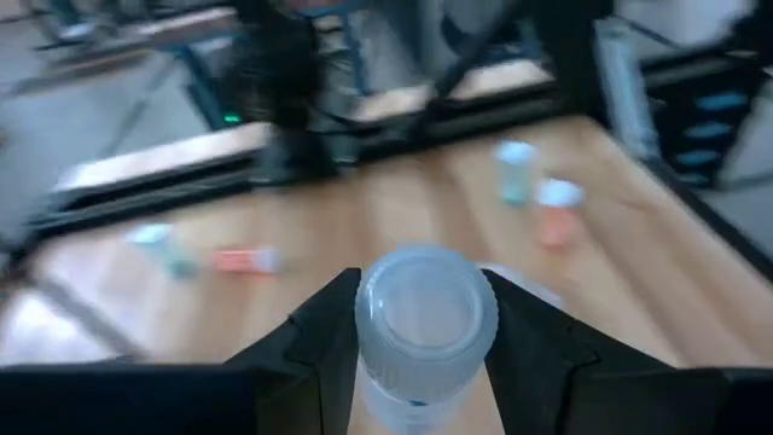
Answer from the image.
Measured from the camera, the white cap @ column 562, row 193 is 12.3 inches away.
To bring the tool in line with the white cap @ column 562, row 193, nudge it right.
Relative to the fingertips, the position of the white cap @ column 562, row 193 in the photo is higher.
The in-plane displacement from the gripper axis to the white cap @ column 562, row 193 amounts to 5.0 inches right and 1.2 inches down.
